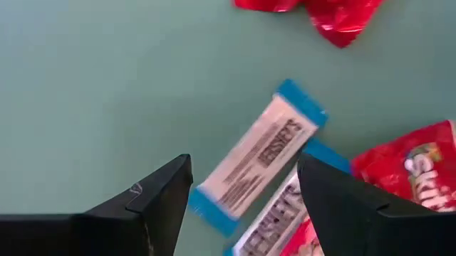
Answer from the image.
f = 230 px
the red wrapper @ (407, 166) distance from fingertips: 3.9 in
